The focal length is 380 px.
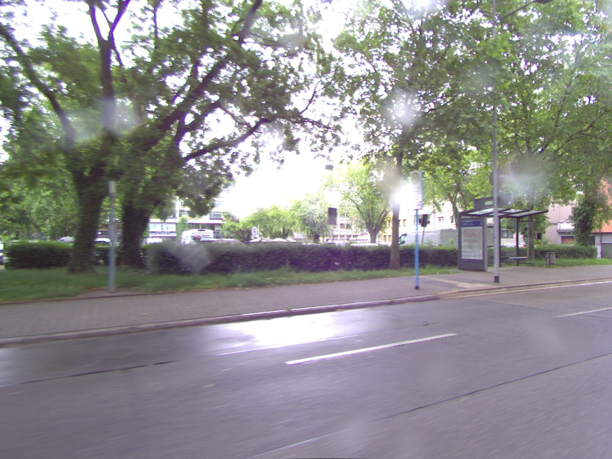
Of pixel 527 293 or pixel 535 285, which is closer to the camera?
pixel 527 293

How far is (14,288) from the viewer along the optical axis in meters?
9.51

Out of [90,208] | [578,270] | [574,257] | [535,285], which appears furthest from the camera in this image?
[574,257]

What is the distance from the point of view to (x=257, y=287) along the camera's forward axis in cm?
1091

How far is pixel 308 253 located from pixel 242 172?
40.1 ft

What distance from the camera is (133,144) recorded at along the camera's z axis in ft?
41.9

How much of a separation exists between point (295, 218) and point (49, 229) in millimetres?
50163

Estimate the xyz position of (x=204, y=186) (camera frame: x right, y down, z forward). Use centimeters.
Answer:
(-494, -204, 1888)

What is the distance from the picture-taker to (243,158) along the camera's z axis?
27.1m

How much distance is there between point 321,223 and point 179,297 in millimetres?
57120

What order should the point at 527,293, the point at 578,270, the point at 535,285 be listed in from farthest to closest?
the point at 578,270, the point at 535,285, the point at 527,293

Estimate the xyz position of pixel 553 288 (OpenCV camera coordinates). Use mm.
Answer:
(7980, 1825, 11643)

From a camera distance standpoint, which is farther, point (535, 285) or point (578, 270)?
point (578, 270)

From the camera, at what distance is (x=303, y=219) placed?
66.0 metres

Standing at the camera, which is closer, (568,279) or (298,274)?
(298,274)

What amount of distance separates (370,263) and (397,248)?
1.74m

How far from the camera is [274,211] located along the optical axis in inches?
2987

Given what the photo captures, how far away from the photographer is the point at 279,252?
15.0 meters

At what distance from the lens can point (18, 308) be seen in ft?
26.9

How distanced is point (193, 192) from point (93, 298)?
12.8 metres

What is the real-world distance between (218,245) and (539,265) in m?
15.1

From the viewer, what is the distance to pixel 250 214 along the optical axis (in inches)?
3144

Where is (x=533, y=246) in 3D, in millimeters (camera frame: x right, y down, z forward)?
(14734, 1080, 23510)
